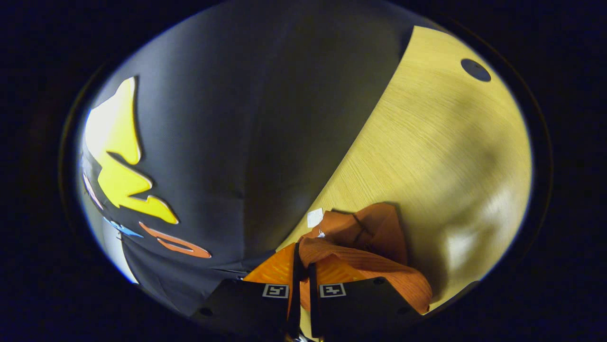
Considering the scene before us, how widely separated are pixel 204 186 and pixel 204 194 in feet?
0.072

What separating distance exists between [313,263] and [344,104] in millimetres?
222

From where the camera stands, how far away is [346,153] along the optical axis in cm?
29.7

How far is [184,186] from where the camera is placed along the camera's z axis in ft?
0.653

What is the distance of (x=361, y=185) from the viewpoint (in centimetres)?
25.5

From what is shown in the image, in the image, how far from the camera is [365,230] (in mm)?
206

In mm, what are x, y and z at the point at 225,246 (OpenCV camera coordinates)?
(-280, 287, 432)

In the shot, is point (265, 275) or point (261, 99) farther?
point (261, 99)

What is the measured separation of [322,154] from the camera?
0.265 m

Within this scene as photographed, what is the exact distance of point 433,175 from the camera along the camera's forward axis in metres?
0.134

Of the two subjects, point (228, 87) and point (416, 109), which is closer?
point (228, 87)

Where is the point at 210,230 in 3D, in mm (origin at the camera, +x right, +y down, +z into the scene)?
(-248, 165, 325)

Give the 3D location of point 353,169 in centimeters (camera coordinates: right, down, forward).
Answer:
(9.2, -1.2, 27.9)

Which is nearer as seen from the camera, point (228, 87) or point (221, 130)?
point (228, 87)

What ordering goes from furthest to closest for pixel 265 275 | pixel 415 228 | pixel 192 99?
1. pixel 415 228
2. pixel 192 99
3. pixel 265 275

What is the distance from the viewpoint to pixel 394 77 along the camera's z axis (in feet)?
0.575

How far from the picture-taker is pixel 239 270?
697mm

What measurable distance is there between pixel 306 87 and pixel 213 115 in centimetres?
11.8

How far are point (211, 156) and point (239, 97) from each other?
9.8cm

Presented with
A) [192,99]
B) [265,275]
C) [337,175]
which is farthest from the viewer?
[337,175]

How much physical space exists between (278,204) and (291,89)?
0.266 metres

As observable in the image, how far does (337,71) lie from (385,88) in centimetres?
10.8

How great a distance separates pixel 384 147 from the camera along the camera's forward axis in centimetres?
21.2
